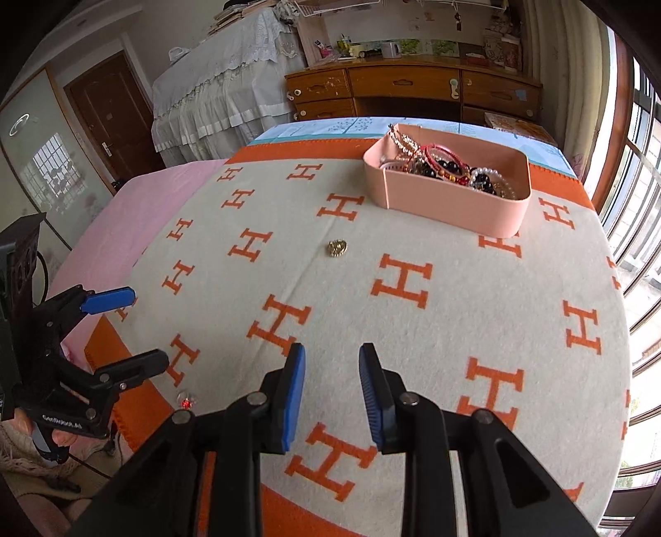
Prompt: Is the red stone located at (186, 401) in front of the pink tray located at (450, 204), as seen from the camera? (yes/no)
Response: Yes.

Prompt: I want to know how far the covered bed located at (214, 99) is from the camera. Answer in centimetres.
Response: About 110.5 centimetres.

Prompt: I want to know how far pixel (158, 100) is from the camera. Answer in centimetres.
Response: About 136.5 centimetres.

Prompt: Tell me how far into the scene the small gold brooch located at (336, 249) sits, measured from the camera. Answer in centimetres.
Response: About 23.3 centimetres.

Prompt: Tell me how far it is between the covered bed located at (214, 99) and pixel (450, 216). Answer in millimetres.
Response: About 1605 millimetres.

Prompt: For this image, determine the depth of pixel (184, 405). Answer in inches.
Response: About 7.0 inches.

